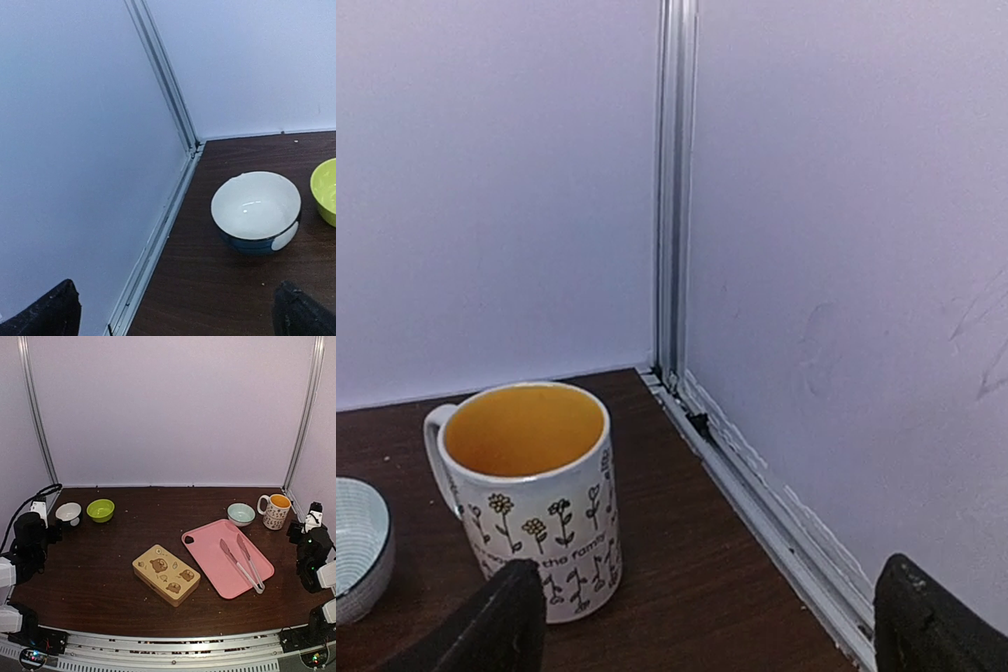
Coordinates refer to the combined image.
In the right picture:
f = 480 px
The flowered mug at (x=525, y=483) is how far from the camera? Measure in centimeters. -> 18.9 centimeters
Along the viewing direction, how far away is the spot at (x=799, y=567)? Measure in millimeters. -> 285 millimeters
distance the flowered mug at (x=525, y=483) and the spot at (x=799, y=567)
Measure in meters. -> 0.199 meters
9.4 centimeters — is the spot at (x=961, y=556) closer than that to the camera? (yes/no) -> No
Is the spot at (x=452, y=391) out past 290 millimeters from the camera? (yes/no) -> Yes
